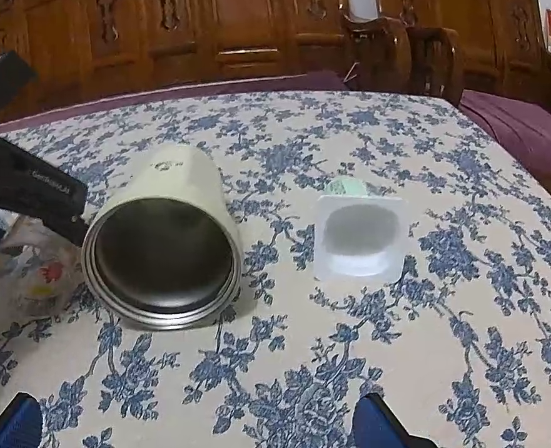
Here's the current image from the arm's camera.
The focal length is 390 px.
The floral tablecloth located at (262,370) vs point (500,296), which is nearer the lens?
The floral tablecloth located at (262,370).
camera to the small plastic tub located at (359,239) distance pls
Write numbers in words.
Twenty-five centimetres.
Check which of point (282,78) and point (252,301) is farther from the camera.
Point (282,78).
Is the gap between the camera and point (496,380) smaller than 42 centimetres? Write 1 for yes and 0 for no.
1
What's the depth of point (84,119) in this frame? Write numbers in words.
Sixty-four centimetres.
